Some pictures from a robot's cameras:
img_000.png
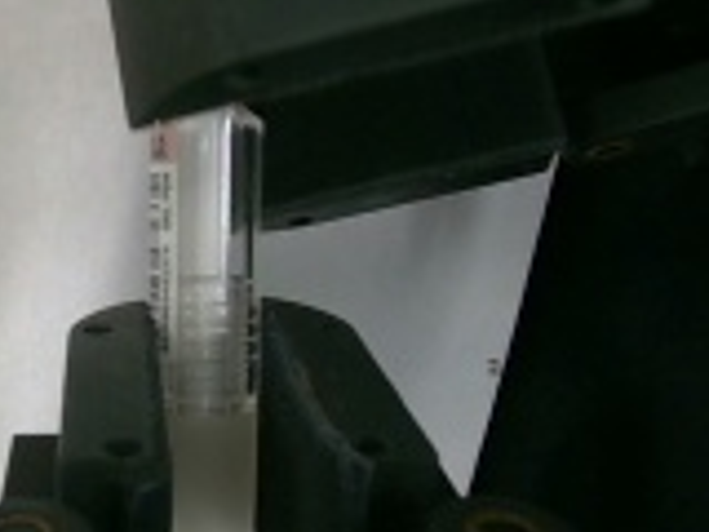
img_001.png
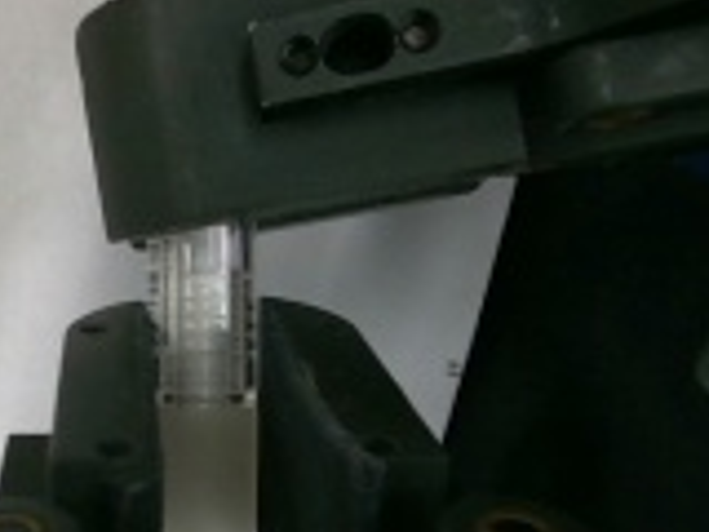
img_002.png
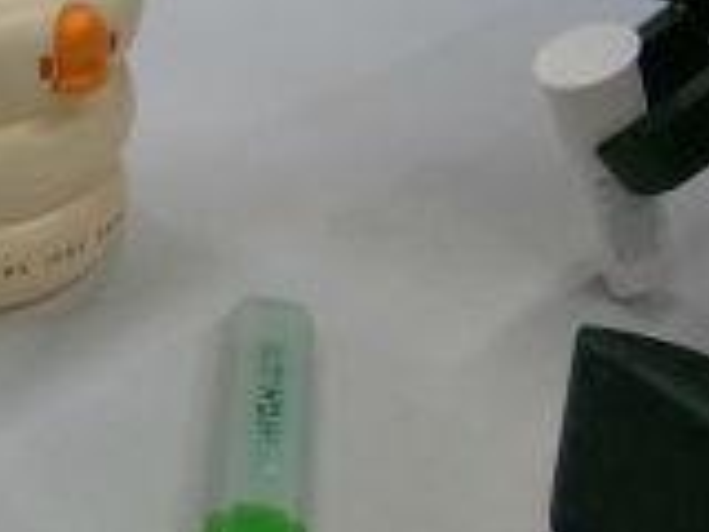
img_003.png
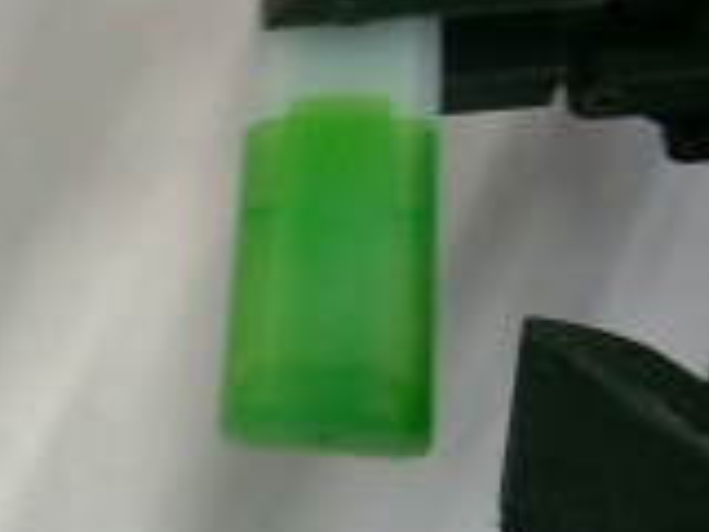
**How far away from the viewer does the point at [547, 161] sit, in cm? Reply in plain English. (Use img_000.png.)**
That's 12 centimeters.

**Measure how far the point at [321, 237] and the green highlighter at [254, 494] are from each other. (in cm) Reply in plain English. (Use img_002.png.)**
13 centimeters or so.

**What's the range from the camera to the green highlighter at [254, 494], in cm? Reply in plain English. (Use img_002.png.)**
Roughly 23 centimeters from the viewpoint.

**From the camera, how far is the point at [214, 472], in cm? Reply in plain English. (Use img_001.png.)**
Close to 9 centimeters.

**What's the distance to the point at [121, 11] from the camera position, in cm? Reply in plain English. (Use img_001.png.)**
The depth is 7 centimeters.

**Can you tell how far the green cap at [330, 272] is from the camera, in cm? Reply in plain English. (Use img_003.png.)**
12 centimeters, roughly.

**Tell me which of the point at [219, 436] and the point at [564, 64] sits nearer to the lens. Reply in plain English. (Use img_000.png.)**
Looks like the point at [219, 436].

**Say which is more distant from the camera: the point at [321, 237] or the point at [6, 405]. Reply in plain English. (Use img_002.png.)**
The point at [321, 237] lies farther out.

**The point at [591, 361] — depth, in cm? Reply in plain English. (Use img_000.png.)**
Roughly 19 centimeters.

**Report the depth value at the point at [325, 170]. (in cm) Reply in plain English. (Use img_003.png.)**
Roughly 12 centimeters.

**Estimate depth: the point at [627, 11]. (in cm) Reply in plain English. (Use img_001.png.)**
I'd say 8 centimeters.

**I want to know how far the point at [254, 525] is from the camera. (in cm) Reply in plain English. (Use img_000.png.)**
That's 9 centimeters.

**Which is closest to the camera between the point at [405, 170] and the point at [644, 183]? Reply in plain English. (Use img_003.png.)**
The point at [405, 170] is the nearer one.

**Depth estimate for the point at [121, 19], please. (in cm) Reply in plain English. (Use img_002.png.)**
25 centimeters, roughly.

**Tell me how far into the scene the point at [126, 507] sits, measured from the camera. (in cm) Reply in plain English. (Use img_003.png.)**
The camera is 18 centimeters from the point at [126, 507].

